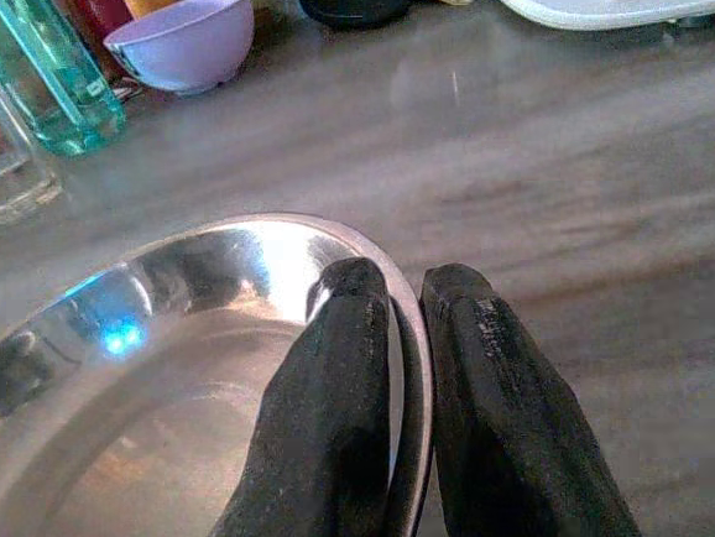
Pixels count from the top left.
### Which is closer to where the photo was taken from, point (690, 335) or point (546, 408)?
point (546, 408)

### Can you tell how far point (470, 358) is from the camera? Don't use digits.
seven centimetres

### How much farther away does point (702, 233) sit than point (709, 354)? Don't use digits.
three centimetres

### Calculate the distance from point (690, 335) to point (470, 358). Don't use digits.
nine centimetres

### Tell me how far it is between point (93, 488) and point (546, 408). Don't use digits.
fourteen centimetres

